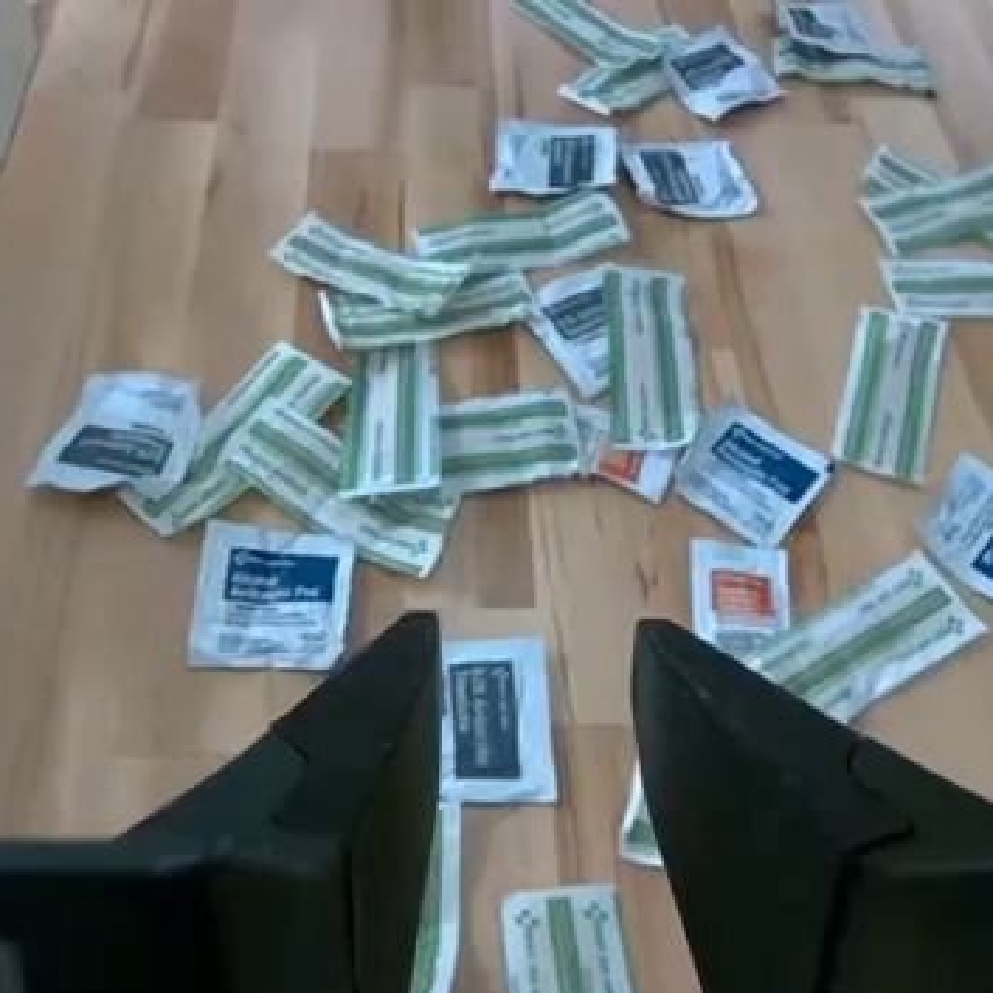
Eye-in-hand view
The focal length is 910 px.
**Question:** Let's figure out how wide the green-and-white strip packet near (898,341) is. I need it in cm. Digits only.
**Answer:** 3.6

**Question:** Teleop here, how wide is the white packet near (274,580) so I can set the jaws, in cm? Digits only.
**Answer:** 4.9

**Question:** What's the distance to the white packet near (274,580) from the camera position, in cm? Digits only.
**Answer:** 30.0

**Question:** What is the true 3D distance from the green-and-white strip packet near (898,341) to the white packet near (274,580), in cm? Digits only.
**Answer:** 26.5

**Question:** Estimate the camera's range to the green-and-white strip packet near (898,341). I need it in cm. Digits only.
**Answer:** 36.9

